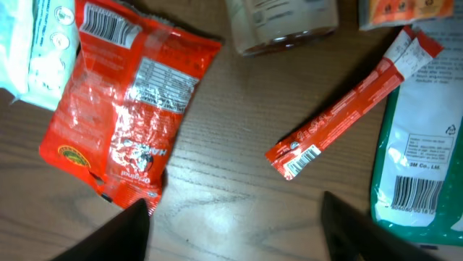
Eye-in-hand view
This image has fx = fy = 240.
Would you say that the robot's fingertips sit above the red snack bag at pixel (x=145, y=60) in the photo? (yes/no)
no
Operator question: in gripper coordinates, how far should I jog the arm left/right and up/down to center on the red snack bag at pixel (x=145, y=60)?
6.0 centimeters to the left, 4.7 centimeters up
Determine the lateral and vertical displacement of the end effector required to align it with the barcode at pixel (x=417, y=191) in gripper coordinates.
16.0 centimeters to the right, 6.0 centimeters down
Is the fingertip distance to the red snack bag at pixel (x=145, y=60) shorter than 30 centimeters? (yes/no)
yes
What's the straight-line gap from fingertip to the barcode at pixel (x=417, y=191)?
19.2 centimeters
